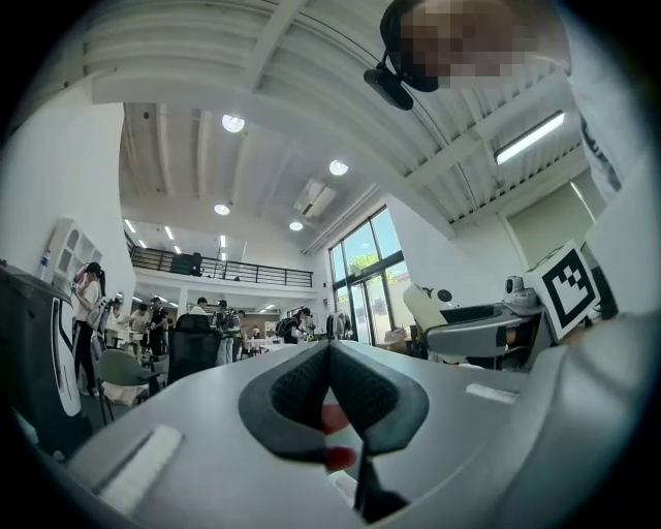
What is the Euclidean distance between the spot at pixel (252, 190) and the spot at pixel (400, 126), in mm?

About 5436 mm.

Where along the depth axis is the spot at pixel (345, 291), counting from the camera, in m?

About 5.721 m.

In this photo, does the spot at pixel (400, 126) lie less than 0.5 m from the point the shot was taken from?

No.

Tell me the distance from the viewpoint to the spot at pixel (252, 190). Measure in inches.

About 198.4 in.

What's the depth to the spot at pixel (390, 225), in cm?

About 450.2 cm.

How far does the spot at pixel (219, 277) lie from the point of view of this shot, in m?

About 5.177 m.

